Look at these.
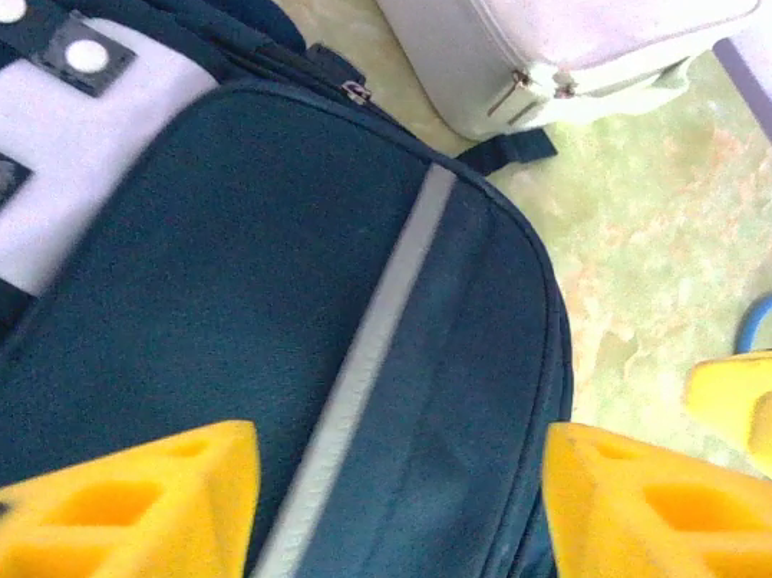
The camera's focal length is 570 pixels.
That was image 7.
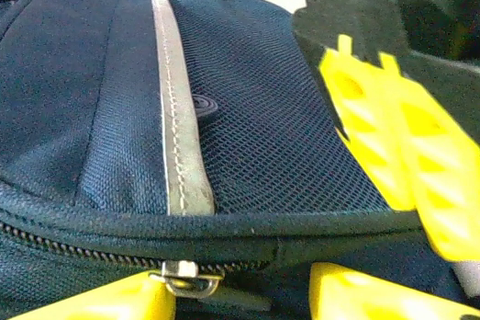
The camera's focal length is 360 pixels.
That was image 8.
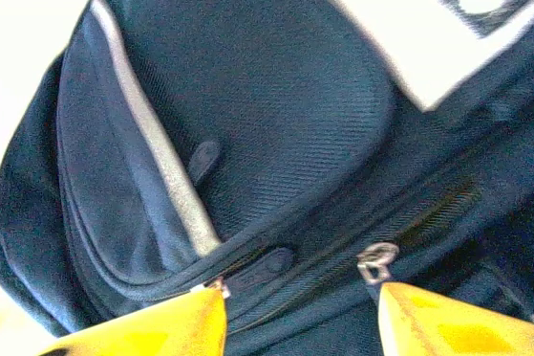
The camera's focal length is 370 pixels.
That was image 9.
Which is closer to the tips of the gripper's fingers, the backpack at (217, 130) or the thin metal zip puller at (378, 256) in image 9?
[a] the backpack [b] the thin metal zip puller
b
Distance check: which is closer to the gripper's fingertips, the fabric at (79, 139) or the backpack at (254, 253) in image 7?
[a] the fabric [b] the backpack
b
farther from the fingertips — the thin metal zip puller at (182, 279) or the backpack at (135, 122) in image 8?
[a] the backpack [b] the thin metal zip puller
a
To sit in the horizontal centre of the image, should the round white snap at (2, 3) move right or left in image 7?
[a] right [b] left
a
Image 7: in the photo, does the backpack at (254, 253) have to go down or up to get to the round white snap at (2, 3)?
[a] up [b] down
a
